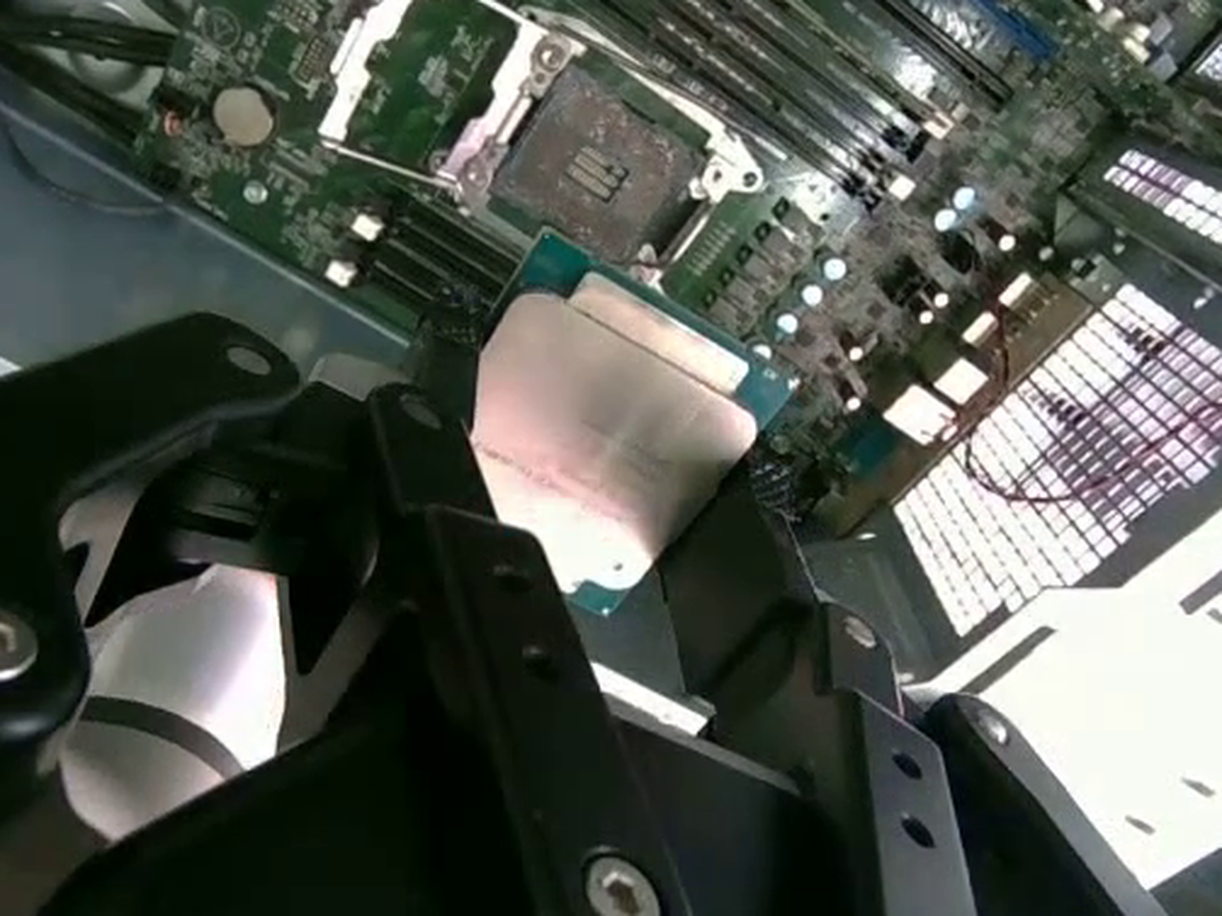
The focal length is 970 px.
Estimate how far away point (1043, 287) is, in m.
0.346
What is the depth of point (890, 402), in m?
0.361
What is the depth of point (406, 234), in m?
0.354
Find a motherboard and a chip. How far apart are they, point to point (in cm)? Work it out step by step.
Motherboard: at (822, 127), depth ≈ 33.1 cm
Chip: at (596, 171), depth ≈ 34.1 cm
Difference across the image ≈ 7.8 cm
Depth difference = 34.1 - 33.1 = 1.0 cm
Total distance = √(difference across the image² + depth difference²) = √(7.8² + 1.0²) = 7.9 cm
